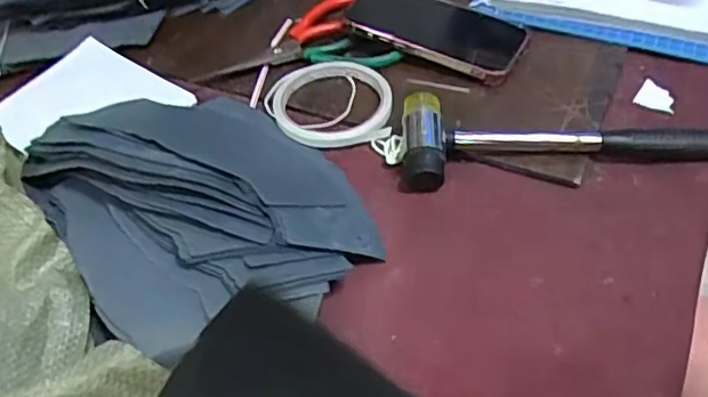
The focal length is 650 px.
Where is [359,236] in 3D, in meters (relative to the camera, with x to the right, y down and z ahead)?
(0.003, 0.024, 0.409)

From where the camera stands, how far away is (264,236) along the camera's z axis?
382 millimetres

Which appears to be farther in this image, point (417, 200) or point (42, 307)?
point (417, 200)

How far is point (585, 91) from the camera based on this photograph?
1.641 feet

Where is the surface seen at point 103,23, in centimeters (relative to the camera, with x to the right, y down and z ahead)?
(-22.5, -15.7, 58.4)

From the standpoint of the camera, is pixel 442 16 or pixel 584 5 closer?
pixel 584 5

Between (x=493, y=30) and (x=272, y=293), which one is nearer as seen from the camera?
(x=272, y=293)

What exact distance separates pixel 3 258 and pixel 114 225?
0.240 ft

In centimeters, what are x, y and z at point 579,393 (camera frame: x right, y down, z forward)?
(12.1, 10.4, 34.9)

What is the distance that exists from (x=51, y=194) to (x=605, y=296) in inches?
13.98

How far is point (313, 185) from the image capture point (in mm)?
430

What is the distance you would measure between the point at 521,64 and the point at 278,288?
0.27 m

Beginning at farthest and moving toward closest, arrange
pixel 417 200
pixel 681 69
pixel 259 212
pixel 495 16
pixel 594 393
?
pixel 495 16
pixel 681 69
pixel 417 200
pixel 259 212
pixel 594 393

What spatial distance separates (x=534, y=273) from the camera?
1.328ft

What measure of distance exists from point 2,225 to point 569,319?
352 millimetres

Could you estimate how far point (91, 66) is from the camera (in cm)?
57.9

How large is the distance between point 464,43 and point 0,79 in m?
0.42

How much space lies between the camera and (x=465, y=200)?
0.45m

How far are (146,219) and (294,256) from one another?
9.4 centimetres

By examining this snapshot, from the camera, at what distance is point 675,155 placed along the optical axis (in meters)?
0.45

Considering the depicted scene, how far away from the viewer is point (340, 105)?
50.6 centimetres

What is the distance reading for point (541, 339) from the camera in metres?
0.38

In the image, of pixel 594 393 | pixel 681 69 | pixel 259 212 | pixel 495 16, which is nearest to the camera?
pixel 594 393
